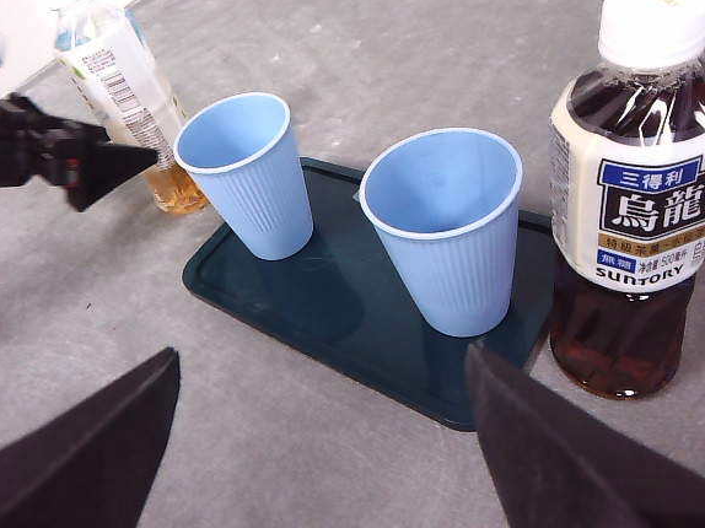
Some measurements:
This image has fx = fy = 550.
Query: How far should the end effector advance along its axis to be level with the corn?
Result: Corn not visible.
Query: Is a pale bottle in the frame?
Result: Yep.
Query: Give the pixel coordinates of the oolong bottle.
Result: x=631, y=184
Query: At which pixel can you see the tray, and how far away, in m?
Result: x=324, y=321, 0.365 meters
